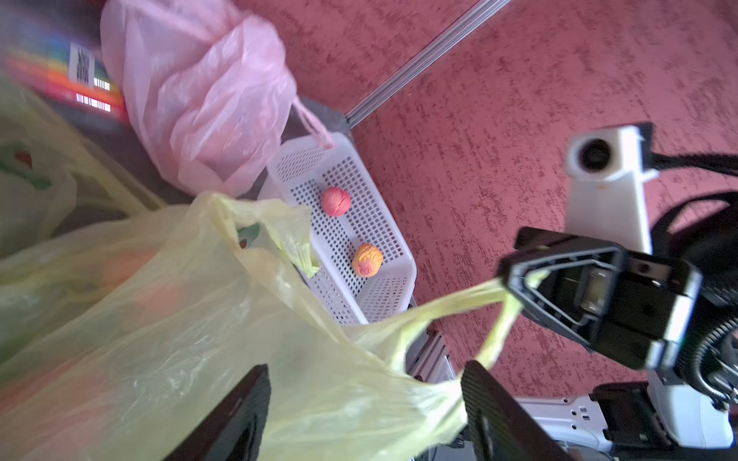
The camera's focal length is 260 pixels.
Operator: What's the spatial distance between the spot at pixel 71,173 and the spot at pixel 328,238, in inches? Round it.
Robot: 15
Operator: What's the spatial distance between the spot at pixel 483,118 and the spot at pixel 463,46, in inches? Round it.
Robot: 8
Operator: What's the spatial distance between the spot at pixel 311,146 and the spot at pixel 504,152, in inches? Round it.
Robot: 21
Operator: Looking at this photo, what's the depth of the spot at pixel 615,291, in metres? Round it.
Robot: 0.17
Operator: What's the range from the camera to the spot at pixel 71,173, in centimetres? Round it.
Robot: 26
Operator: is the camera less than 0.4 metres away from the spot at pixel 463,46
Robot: no
